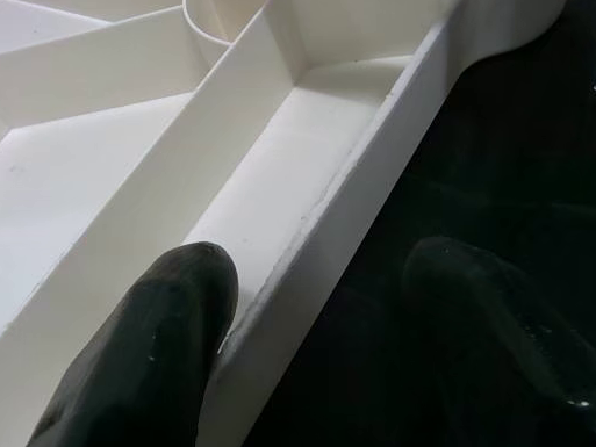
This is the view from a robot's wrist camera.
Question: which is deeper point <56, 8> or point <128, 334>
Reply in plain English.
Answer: Between point <56, 8> and point <128, 334>, the more distant from the lens is point <56, 8>.

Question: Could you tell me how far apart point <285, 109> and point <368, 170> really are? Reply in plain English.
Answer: The distance of point <285, 109> from point <368, 170> is about 7 centimeters.

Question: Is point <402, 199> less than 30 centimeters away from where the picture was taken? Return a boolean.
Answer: true

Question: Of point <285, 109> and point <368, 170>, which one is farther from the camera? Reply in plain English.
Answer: Between point <368, 170> and point <285, 109>, the more distant from the lens is point <285, 109>.

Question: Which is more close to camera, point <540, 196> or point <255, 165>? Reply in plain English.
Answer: Weighing point <540, 196> against point <255, 165> for camera distance, the nearer is point <540, 196>.

